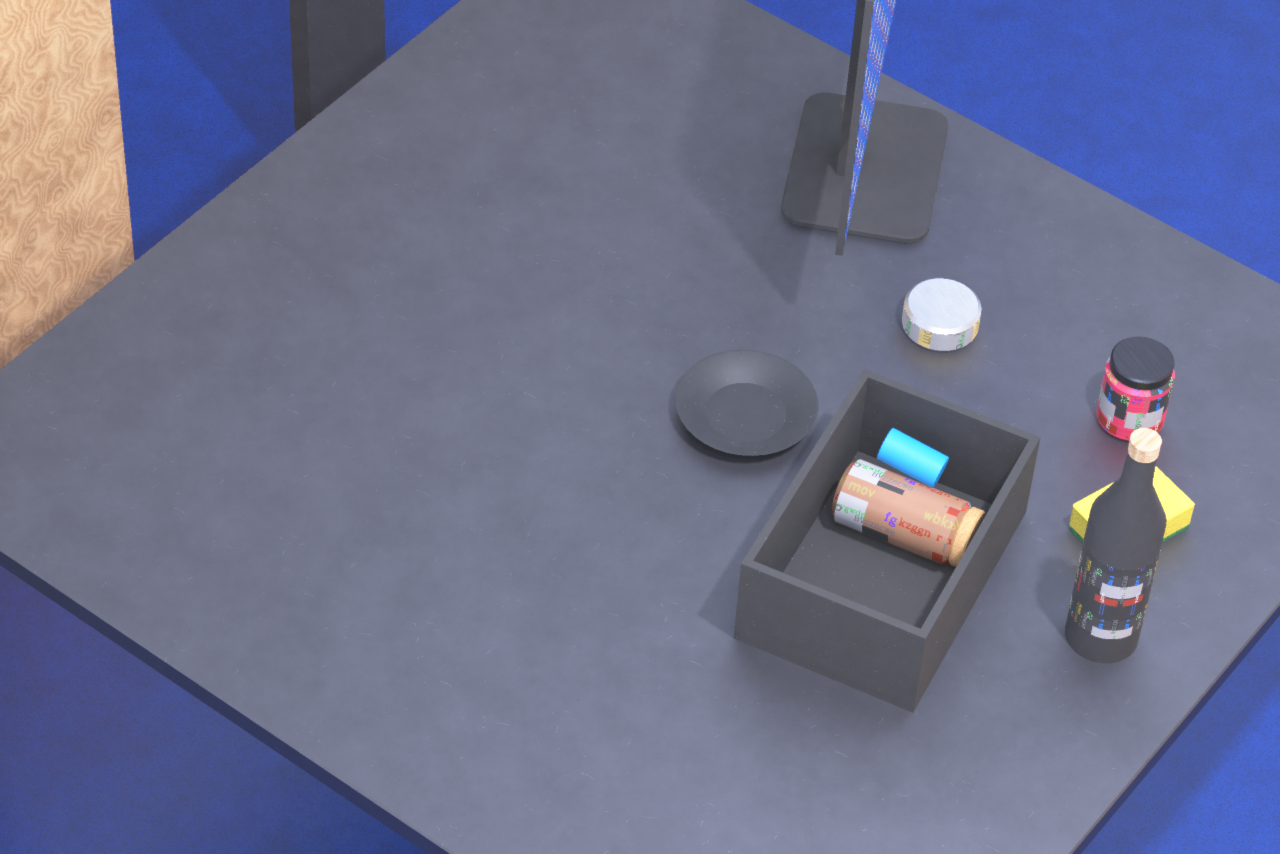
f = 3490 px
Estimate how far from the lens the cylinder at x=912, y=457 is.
11.8 ft
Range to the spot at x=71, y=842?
13.8 ft
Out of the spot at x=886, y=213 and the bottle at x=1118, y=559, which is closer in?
the bottle at x=1118, y=559
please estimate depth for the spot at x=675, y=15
13.7 ft
